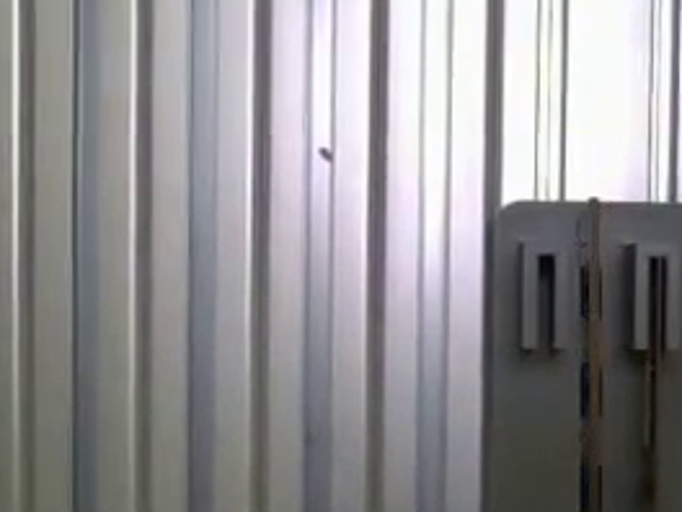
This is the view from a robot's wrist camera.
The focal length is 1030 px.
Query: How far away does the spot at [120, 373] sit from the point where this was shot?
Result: 36.3 centimetres or so.
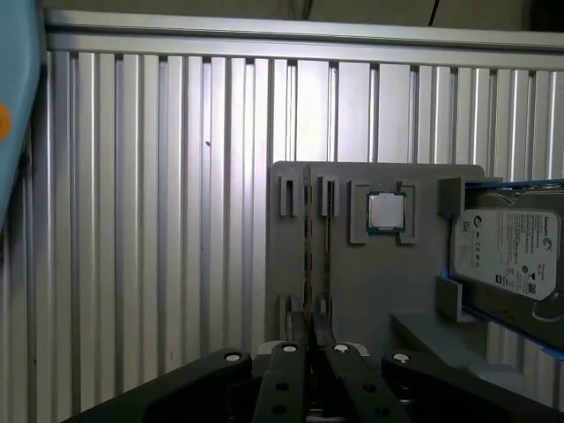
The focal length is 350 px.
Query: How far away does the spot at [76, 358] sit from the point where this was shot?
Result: 32.3 centimetres or so.
